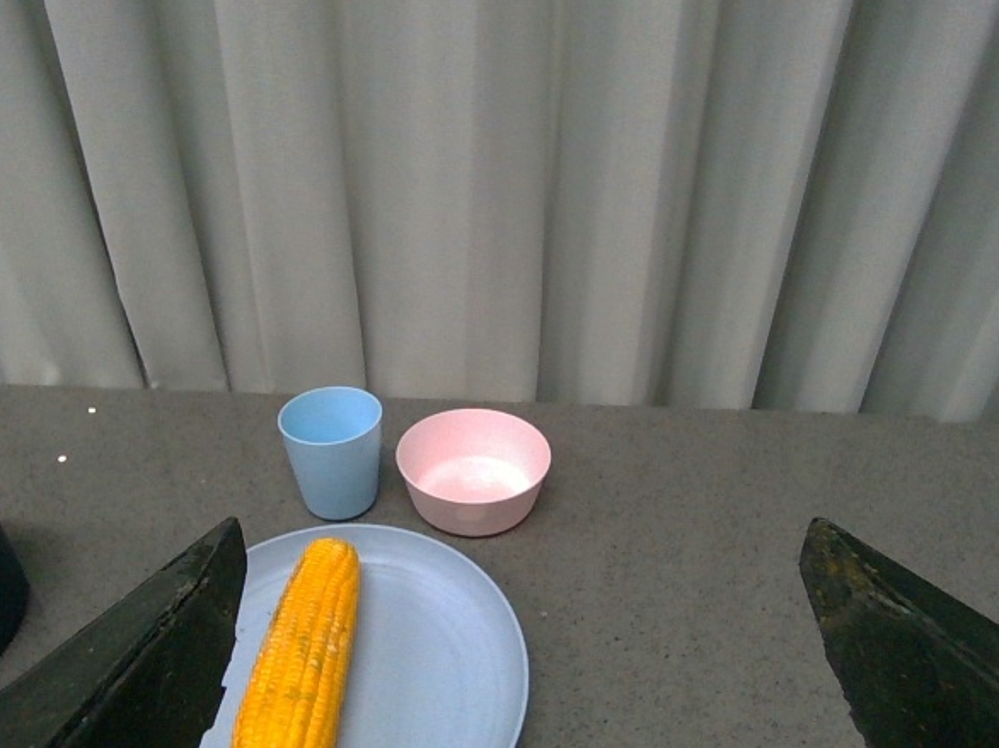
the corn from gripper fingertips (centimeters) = 28.7
